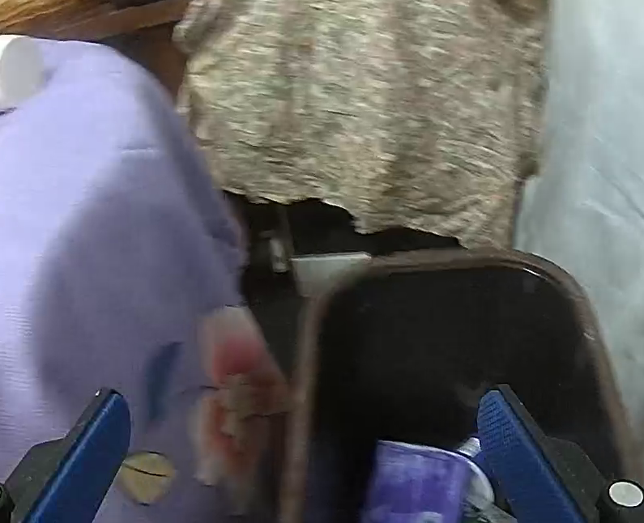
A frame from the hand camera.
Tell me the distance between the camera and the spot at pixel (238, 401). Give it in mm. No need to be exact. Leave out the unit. 362
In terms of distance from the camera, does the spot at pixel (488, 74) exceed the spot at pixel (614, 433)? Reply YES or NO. YES.
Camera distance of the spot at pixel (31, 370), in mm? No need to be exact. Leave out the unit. 155
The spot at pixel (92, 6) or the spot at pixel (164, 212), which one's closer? spot at pixel (164, 212)
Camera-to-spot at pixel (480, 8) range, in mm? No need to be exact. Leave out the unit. 663
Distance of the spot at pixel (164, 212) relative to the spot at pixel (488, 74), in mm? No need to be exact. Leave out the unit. 625
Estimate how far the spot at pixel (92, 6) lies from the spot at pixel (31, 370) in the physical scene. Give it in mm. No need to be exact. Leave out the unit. 853
